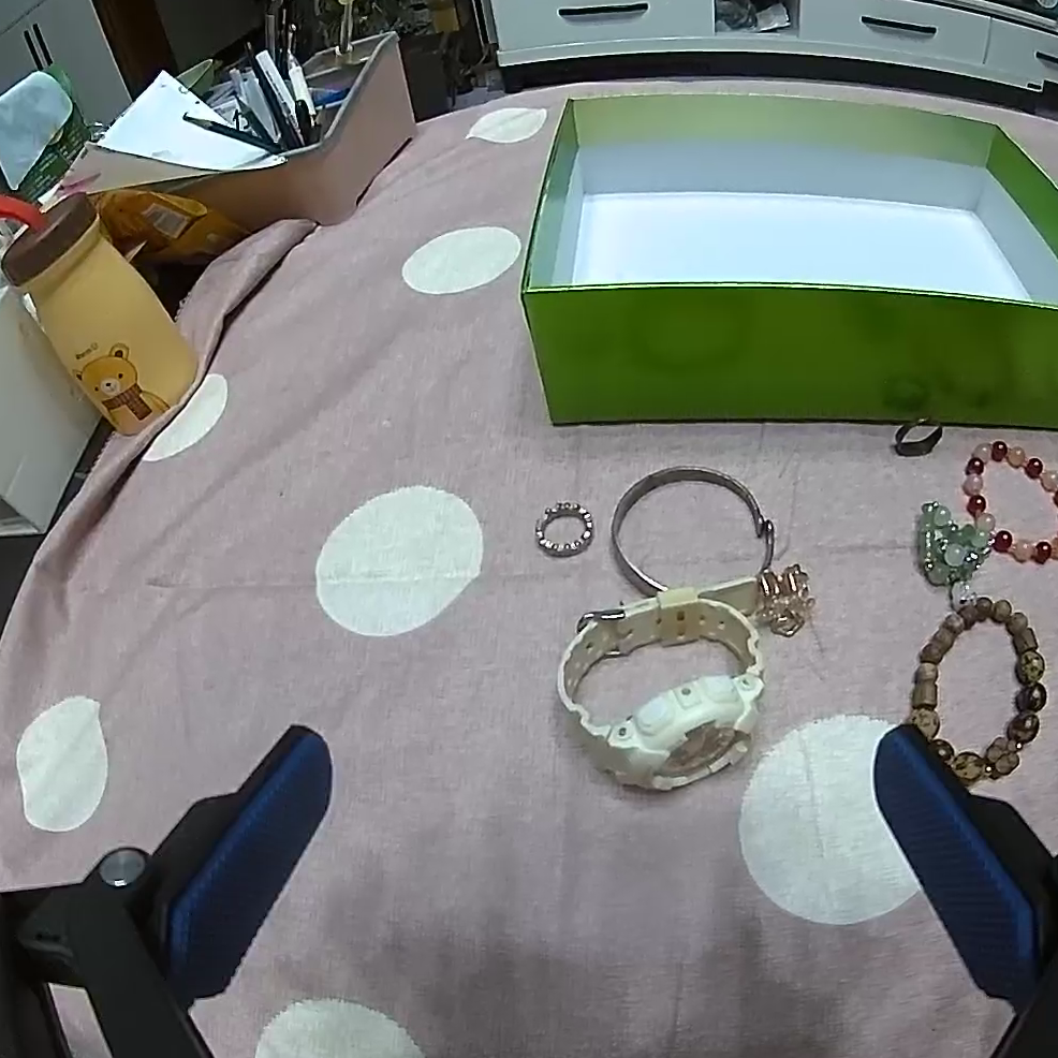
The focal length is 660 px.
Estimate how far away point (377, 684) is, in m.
0.226
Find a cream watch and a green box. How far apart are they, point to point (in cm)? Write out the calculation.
Cream watch: at (692, 730), depth ≈ 17.3 cm
Green box: at (907, 254), depth ≈ 33.3 cm
Offset in the image plane ≈ 27.0 cm
Depth offset = 33.3 − 17.3 = 16.0 cm
Total distance = √(offset in the image plane² + depth offset²) = √(27.0² + 16.0²) = 31.4 cm
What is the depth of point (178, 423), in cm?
31.6
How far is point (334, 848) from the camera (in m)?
0.194
